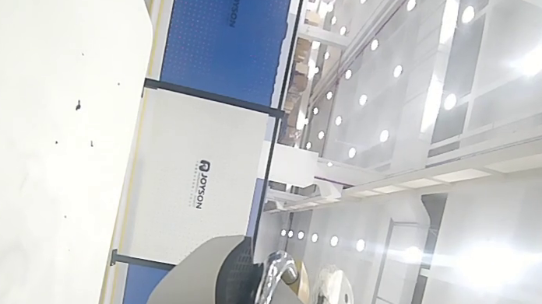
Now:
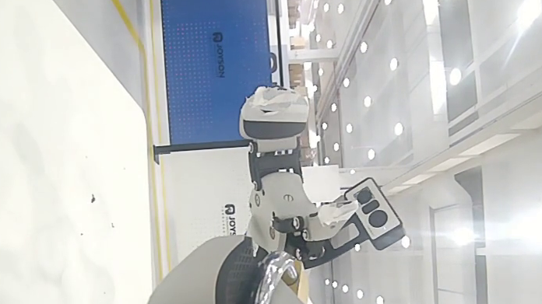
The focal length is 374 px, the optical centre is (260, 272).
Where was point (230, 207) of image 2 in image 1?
[205, 164]
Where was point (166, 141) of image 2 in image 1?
[156, 75]
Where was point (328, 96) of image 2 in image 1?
[327, 82]
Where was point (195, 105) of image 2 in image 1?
[194, 46]
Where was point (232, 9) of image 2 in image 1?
out of view
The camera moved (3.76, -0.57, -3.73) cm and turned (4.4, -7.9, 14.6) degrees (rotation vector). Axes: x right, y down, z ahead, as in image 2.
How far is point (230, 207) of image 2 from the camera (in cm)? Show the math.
Match in image 1: (205, 164)
Lens distortion: small
With the camera's turn undone = (205, 164) rotated by (-4.4, 7.9, -14.6) degrees = (236, 206)
Shift in x = 236 - 230 = 6 px, too small to triangulate
Estimated depth ≈ 327.5 cm
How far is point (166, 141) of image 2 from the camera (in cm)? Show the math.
Match in image 1: (156, 75)
Lens distortion: small
With the camera's turn undone = (156, 75) rotated by (-4.4, 7.9, -14.6) degrees = (173, 140)
Shift in x = 173 - 166 = 7 px, too small to triangulate
Estimated depth ≈ 325.4 cm
